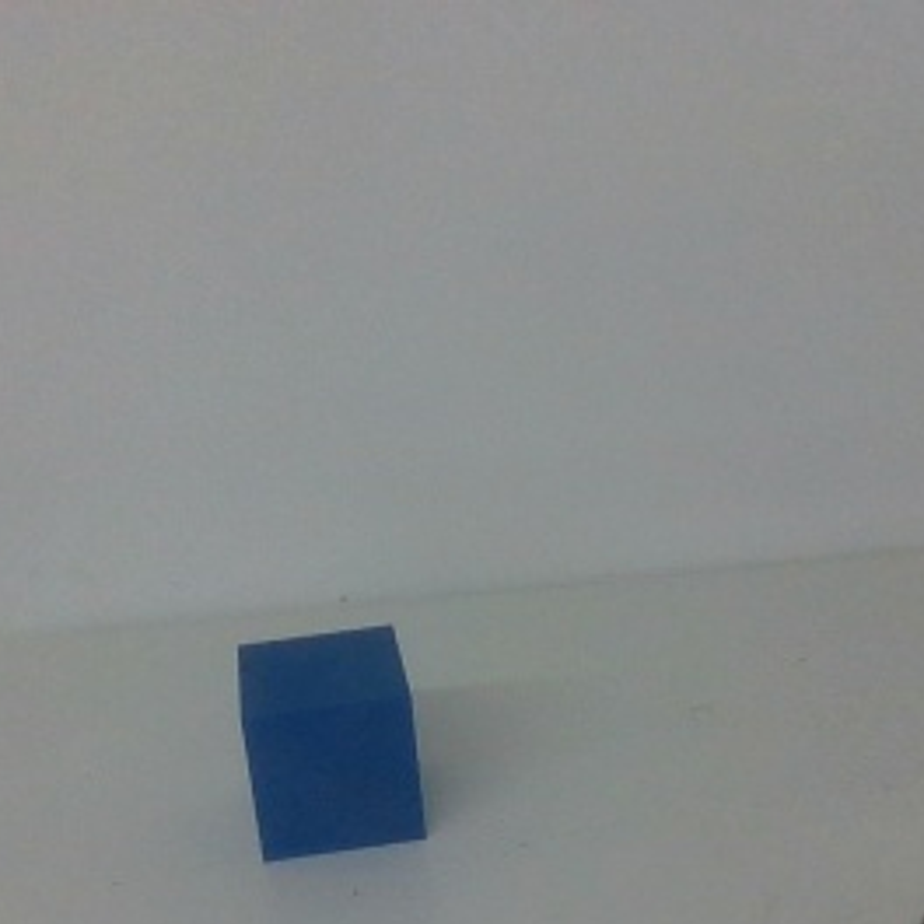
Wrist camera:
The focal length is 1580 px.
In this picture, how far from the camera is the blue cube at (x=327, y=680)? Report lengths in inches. 19 in
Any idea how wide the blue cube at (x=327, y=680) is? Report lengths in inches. 2 in
